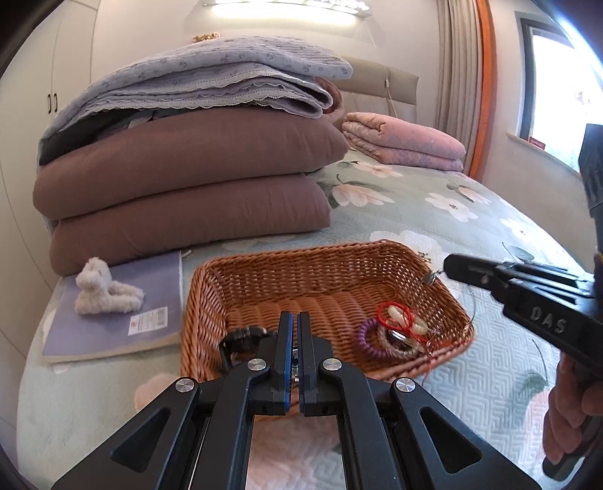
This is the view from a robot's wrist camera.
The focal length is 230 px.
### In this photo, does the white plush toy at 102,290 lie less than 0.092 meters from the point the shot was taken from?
No

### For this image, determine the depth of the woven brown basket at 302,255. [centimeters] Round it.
29 centimeters

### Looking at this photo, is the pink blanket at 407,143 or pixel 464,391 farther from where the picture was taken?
The pink blanket at 407,143

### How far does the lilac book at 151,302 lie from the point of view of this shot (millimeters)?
272 millimeters

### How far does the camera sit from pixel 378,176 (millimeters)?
785 millimeters

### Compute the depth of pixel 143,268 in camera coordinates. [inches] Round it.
13 inches

